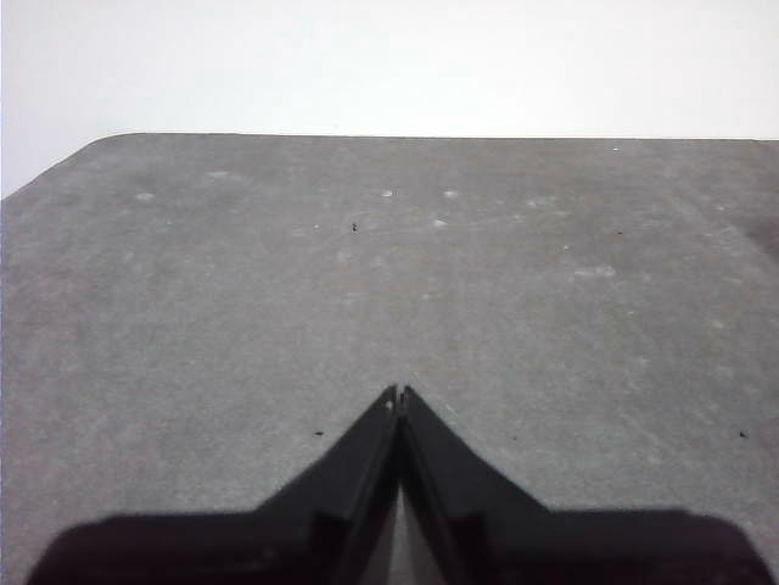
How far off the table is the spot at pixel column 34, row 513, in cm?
Roughly 0.0 cm.
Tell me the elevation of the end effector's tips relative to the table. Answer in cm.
Roughly 11.7 cm.
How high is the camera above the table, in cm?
Roughly 21.0 cm.
